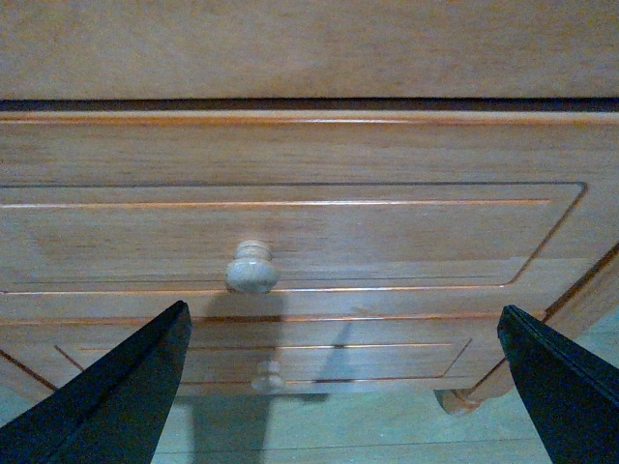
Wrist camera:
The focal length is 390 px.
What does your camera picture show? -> It shows the front of a wooden piece of furniture with round knobs, seen from above between two dark gripper fingers.
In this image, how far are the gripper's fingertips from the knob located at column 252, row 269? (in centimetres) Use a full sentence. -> Right now, the knob located at column 252, row 269 is 5.9 cm from the gripper tips.
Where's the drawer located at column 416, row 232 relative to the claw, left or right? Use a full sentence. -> From the hand's current position, the drawer located at column 416, row 232 is to the right.
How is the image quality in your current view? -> Slightly soft and grainy, with muted lighting.
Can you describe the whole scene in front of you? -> I'm looking down at the front of a piece of wooden furniture with moulded panels and a round knob near the middle. Another, smaller-looking knob is visible lower down, and a pale greenish floor shows below the furniture. The dark tips of my gripper reach in from the lower left and lower right.
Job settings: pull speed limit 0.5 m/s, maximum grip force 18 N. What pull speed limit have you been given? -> 0.5 m/s
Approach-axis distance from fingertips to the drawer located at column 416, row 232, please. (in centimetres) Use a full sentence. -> In the gripper's forward direction, the gap from the tips to the drawer located at column 416, row 232 measures 5.9 cm.
